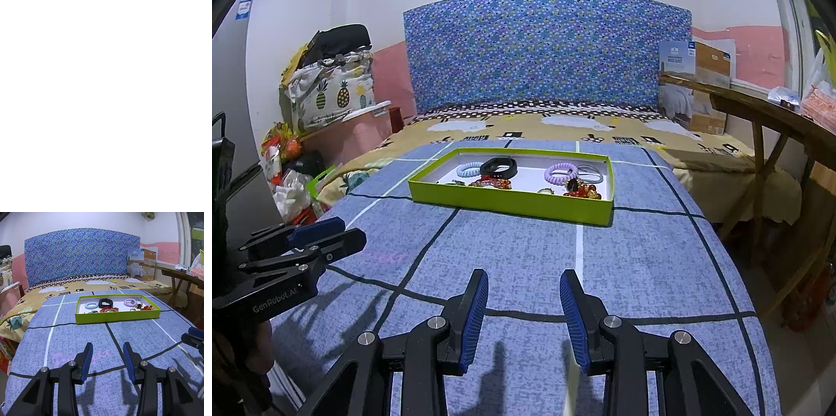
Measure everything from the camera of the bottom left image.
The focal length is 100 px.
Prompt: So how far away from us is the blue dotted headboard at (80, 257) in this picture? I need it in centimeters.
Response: 126.4 cm.

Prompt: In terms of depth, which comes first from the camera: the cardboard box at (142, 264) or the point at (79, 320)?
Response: The point at (79, 320).

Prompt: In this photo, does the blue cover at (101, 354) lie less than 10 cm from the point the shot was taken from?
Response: No.

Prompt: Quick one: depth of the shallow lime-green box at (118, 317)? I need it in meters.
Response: 0.274 m.

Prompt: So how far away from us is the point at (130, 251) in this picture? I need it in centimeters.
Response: 130.5 cm.

